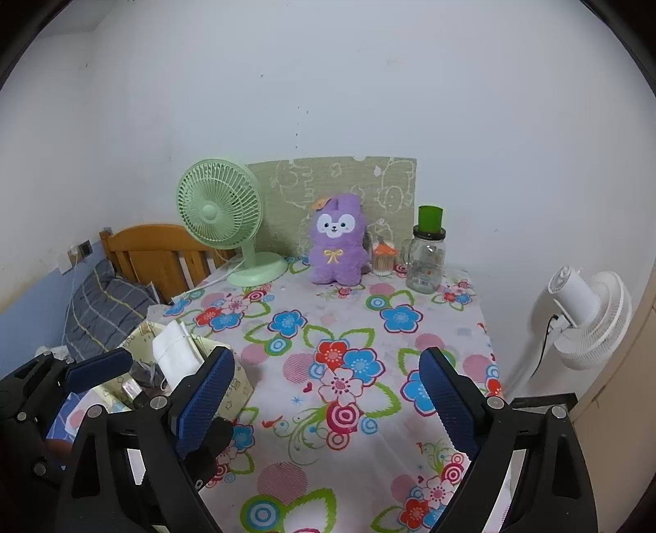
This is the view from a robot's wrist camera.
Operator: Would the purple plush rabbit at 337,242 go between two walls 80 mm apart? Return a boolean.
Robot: false
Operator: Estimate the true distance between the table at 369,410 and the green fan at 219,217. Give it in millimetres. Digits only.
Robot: 456
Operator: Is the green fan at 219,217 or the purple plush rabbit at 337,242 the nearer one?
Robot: green fan
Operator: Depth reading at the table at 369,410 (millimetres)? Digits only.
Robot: 308
